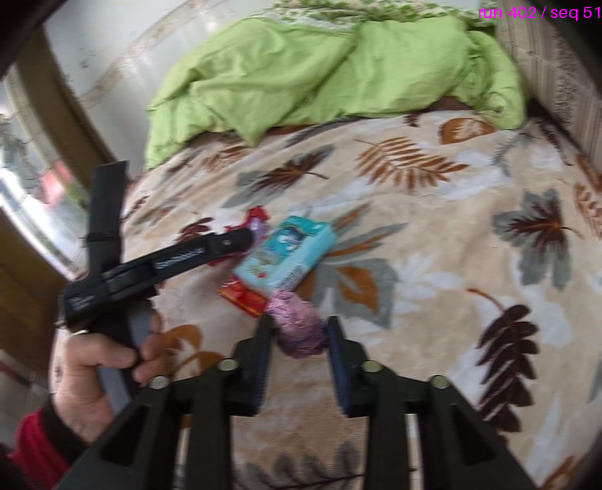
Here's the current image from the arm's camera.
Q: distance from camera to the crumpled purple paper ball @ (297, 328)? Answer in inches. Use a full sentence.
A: Seen from the camera, the crumpled purple paper ball @ (297, 328) lies at a depth of 4.5 in.
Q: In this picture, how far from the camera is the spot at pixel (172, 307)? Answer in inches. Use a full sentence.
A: In this image, the depth of the spot at pixel (172, 307) is roughly 9.2 in.
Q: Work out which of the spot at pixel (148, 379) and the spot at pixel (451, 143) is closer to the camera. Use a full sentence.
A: In this photo, of the spot at pixel (148, 379) and the spot at pixel (451, 143), the one closer to the camera is the spot at pixel (148, 379).
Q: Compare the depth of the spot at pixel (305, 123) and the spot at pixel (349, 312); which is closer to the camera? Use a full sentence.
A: Of the spot at pixel (305, 123) and the spot at pixel (349, 312), the camera is closer to the spot at pixel (349, 312).
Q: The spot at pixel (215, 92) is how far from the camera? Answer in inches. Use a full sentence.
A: The picture puts the spot at pixel (215, 92) at a depth of 15.0 in.
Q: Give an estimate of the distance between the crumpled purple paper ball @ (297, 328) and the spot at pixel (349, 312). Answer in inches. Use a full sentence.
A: The vector from the crumpled purple paper ball @ (297, 328) to the spot at pixel (349, 312) has a length of 2.9 in.
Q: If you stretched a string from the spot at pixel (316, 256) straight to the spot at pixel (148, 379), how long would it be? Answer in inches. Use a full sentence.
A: distance from the spot at pixel (316, 256) to the spot at pixel (148, 379) is roughly 6.6 in
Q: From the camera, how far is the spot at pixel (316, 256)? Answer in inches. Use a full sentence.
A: The spot at pixel (316, 256) appears at a camera distance of 7.0 in.
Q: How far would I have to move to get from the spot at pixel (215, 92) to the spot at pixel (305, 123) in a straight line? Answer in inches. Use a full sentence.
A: distance from the spot at pixel (215, 92) to the spot at pixel (305, 123) is roughly 8.4 in
